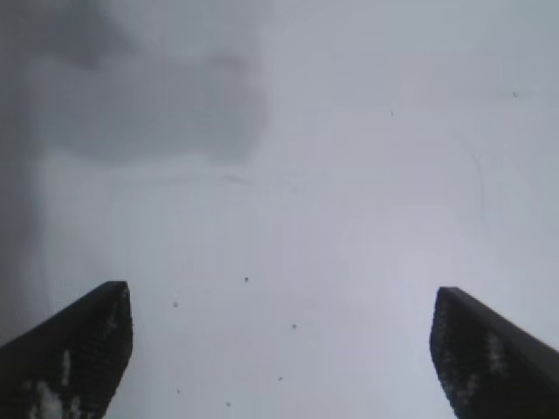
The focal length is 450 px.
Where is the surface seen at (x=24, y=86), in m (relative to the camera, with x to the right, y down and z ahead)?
(-0.149, -0.066, 0.262)

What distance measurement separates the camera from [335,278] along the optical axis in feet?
0.91

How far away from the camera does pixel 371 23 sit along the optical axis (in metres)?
0.26

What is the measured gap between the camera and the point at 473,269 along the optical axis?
0.28 metres

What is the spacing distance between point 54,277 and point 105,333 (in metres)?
0.20

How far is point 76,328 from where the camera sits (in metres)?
0.09

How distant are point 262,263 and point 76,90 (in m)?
0.15

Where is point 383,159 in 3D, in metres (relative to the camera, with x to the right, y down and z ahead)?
(0.061, -0.024, 0.270)

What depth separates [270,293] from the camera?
0.28 metres

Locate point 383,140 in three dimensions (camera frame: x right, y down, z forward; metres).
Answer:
(0.060, -0.035, 0.269)

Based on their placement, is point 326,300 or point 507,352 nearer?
point 507,352

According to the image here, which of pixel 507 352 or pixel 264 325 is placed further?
pixel 264 325

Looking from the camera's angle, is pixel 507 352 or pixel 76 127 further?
pixel 76 127

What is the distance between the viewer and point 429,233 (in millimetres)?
274

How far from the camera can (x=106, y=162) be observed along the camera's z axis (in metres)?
0.27

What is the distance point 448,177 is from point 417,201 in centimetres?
2.3

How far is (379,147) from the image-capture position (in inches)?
10.59

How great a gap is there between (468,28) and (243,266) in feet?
0.64

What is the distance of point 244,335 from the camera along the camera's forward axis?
28.0cm

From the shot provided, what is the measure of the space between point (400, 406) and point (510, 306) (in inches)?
3.65

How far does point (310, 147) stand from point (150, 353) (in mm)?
162
